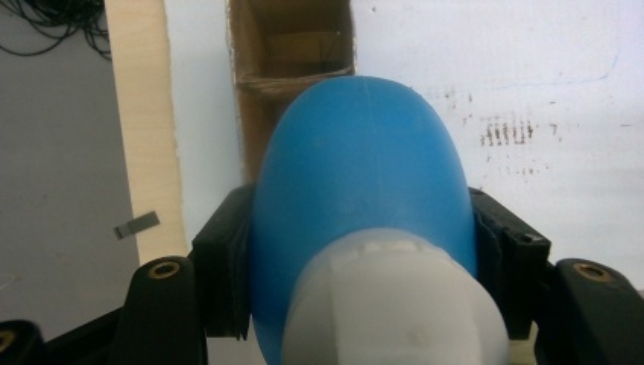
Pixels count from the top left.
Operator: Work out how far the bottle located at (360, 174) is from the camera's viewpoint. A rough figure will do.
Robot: 7 centimeters
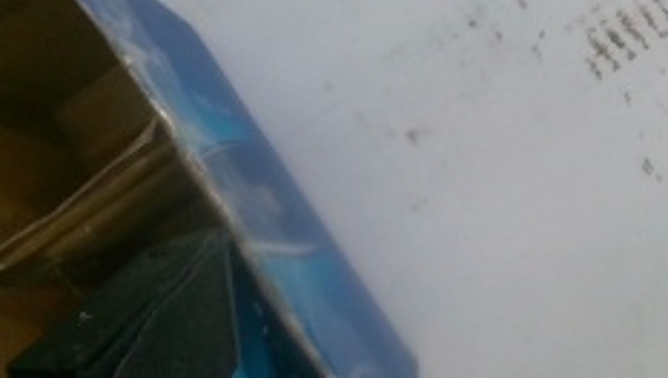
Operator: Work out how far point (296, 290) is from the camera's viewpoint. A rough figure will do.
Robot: 23 centimeters
